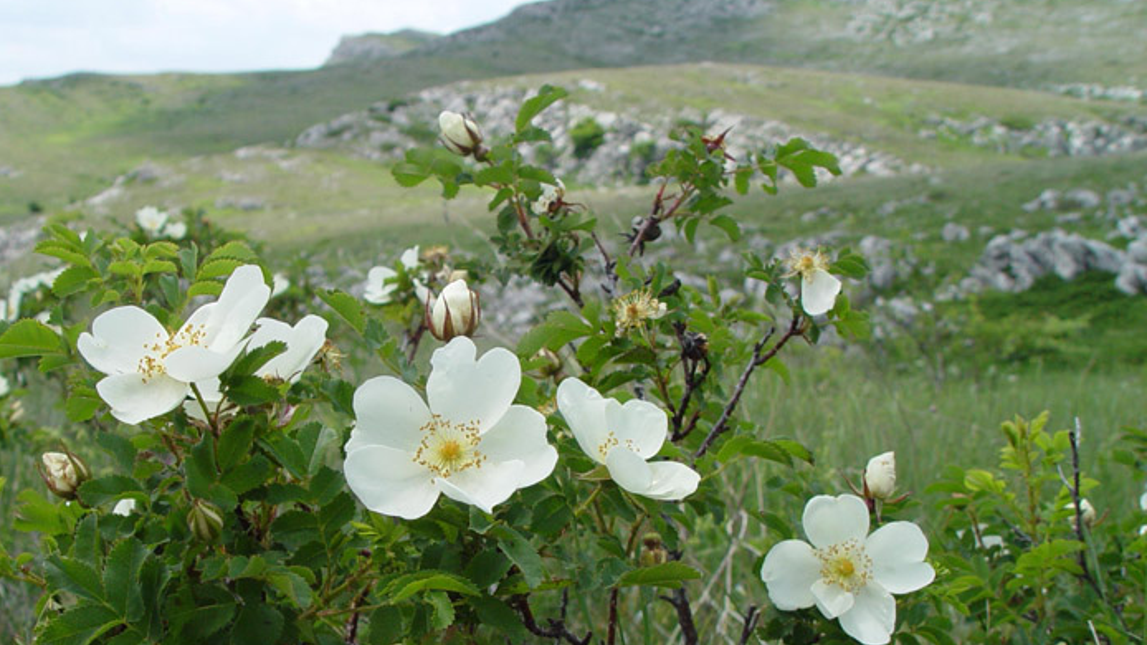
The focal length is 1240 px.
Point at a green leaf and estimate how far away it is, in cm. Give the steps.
Pixel: (428, 584)
Edges: (385, 587), (480, 591)
Size in pixels = √((480 − 385)² + (591 − 587)²) = 95 px
True size ≈ 2.3 cm
Depth = focal length × true size ÷ size in pixels = 1240 × 2.3 ÷ 95 = 30.0 cm
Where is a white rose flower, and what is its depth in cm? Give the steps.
Pixel: (447, 435)
Edges: (344, 463), (537, 412)
Size in pixels = √((537 − 344)² + (463 − 412)²) = 200 px
True size ≈ 5.3 cm
Depth = focal length × true size ÷ size in pixels = 1240 × 5.3 ÷ 200 = 32.9 cm
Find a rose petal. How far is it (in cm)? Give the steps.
Pixel: (389, 482)
Edges: (344, 458), (433, 505)
Size in pixels = √((433 − 344)² + (505 − 458)²) = 101 px
True size ≈ 2.6 cm
Depth = focal length × true size ÷ size in pixels = 1240 × 2.6 ÷ 101 = 31.9 cm
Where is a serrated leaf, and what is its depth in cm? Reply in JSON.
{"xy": [25, 341], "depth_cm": 34.7}
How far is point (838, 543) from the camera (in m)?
0.404
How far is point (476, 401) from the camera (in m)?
0.334
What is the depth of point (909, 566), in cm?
40.1
